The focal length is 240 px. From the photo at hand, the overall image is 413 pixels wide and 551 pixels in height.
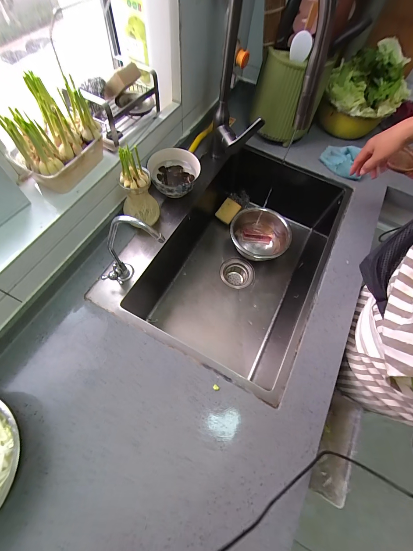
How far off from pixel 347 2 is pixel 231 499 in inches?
38.83

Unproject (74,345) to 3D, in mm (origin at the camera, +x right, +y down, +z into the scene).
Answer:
(-255, 135, 473)

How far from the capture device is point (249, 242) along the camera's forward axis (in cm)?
80.6

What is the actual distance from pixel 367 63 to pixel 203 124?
46.8 cm

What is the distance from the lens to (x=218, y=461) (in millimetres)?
410

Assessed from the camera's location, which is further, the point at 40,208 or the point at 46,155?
the point at 40,208

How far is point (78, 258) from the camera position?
534 millimetres

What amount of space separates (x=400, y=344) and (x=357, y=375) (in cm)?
30.8

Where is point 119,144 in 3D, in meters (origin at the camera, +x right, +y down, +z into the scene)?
(-0.184, -0.276, 0.517)

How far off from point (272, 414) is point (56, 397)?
38.6 centimetres

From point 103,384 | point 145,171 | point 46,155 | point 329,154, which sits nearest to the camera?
point 46,155

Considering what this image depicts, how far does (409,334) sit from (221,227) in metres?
0.65

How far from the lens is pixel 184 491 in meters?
0.39

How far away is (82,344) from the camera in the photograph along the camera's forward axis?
0.47m

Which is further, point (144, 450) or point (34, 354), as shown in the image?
point (34, 354)

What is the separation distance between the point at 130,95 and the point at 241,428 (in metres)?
0.70

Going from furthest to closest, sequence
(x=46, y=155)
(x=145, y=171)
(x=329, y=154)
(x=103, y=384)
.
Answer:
(x=329, y=154) > (x=145, y=171) > (x=103, y=384) > (x=46, y=155)

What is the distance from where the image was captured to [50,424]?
41.3 centimetres

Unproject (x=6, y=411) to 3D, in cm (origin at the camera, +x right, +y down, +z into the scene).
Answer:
(-31.4, 21.3, 38.3)

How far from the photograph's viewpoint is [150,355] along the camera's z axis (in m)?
0.47

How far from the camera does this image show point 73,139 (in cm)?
42.7

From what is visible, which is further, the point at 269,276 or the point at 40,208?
the point at 269,276

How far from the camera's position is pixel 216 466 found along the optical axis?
0.41 meters
